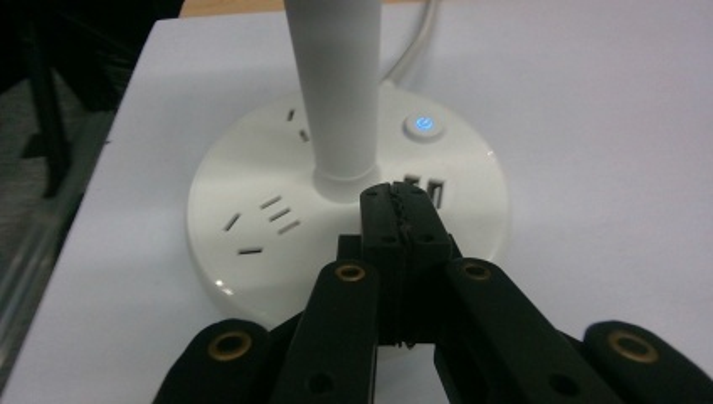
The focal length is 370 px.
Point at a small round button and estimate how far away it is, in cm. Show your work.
Position in the image: (424, 130)
Edges: (404, 127), (443, 127)
Size in the image = 443 - 404 = 39 px
True size ≈ 1.6 cm
Distance = focal length * true size / size in the image = 370 * 1.6 / 39 = 15.2 cm
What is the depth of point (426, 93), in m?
0.210
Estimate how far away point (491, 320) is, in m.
0.060
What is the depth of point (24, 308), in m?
0.784
